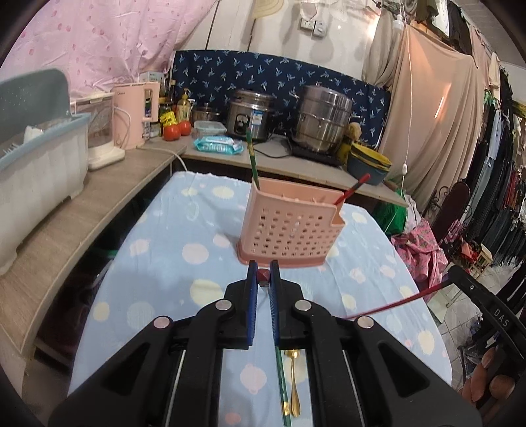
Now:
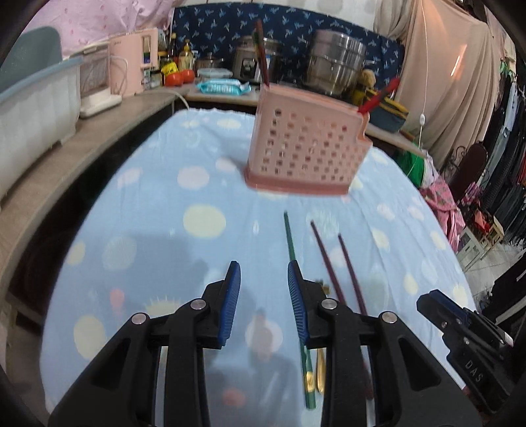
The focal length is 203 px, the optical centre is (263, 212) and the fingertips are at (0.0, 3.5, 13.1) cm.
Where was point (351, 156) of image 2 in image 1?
[326, 236]
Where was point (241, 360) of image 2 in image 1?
[239, 389]
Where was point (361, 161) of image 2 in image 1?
[336, 236]
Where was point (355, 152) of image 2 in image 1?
[330, 233]
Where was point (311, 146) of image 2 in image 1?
[292, 233]
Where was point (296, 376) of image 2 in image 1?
[276, 405]
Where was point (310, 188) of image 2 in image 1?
[292, 262]
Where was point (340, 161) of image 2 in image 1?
[316, 241]
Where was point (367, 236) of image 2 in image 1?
[337, 301]
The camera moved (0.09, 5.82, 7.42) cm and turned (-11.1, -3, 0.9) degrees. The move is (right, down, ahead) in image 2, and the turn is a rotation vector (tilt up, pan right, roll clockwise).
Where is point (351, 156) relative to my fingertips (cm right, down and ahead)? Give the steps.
Match in image 1: (326, 236)
Lens distortion: too large to triangulate
Depth ~ 28.3 cm
Right of the camera ~ 13.6 cm
Down from the camera ~ -8.8 cm
From the fingertips = (right, down, depth) - fingertips = (13.6, -8.8, 28.3) - (0.0, 3.5, 13.1) = (13.6, -12.3, 15.2) cm
Is that point where the fingertips would close? no
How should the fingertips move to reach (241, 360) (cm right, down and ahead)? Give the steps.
Match in image 1: (239, 389)
Lens distortion: too large to triangulate
Depth ~ 13.9 cm
Right of the camera ~ -1.9 cm
Down from the camera ~ 12.7 cm
From the fingertips = (right, down, depth) - fingertips = (-1.9, 12.7, 13.9) - (0.0, 3.5, 13.1) = (-1.9, 9.2, 0.8) cm
Is that point where the fingertips would close? no
